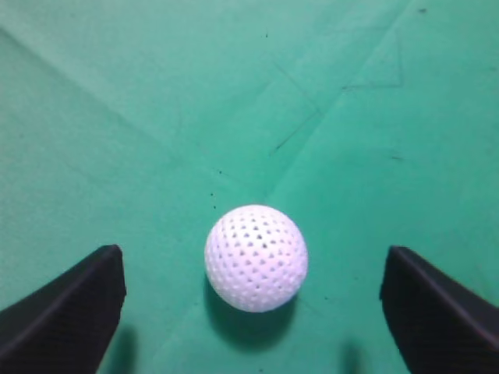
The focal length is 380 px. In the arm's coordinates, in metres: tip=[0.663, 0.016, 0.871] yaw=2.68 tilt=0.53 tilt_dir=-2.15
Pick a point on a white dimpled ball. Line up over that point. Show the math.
White dimpled ball: pixel (255, 251)
Going straight down, the gripper lands at: (254, 270)
Error right in the image ≈ 0.000 m
Error up in the image ≈ 0.007 m
Image right, in the arm's axes = (cos(yaw), sin(yaw)) = (cos(2.68), sin(2.68)) = (-0.895, 0.445)
Image up, in the arm's axes = (-sin(yaw), cos(yaw)) = (-0.445, -0.895)
Move = error right * image right + error up * image up = 0.000 * (-0.895, 0.445) + 0.007 * (-0.445, -0.895) = (-0.003, -0.006) m
Target = tip + move = (0.663, 0.016) + (-0.003, -0.006) = (0.660, 0.010) m
Distance to move = sqrt((-0.003)^2 + (-0.006)^2) = 0.007 m
Lined up before the move (within 0.02 m)? 0.007 < 0.02, so yes
